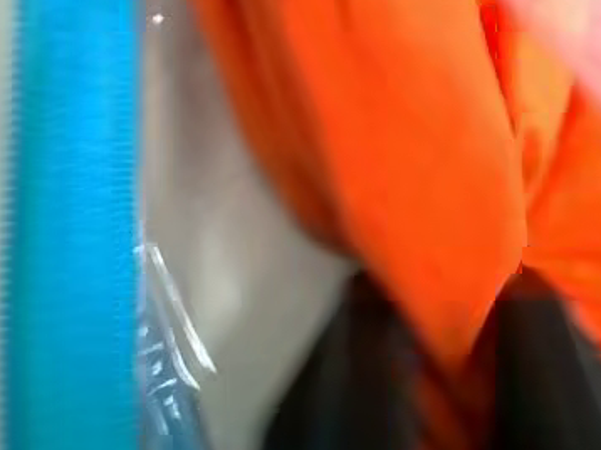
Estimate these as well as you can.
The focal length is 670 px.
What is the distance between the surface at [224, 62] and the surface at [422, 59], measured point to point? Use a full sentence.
The vector from the surface at [224, 62] to the surface at [422, 59] has a length of 2.8 centimetres.
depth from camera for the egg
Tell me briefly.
This photo doesn't show any egg.
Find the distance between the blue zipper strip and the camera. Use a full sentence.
Along the camera's viewing axis, the blue zipper strip is 7.8 centimetres out.
